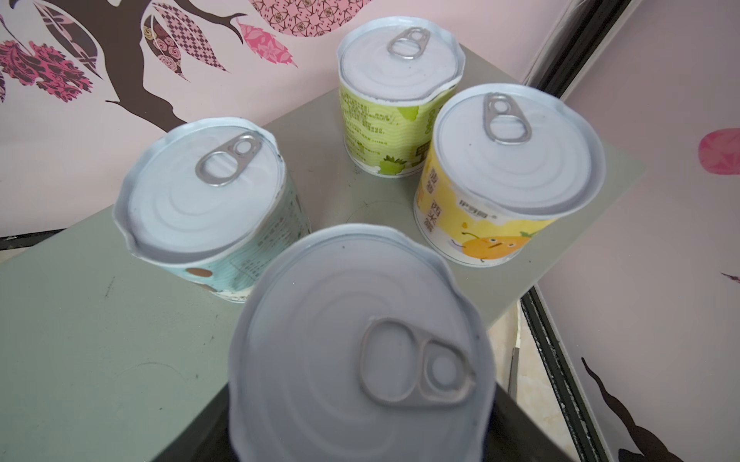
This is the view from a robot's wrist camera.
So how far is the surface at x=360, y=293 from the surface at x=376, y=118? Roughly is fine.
99mm.
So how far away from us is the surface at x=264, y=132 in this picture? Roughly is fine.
130mm.
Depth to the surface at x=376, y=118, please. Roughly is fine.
146mm.
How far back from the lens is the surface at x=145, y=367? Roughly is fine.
139mm.
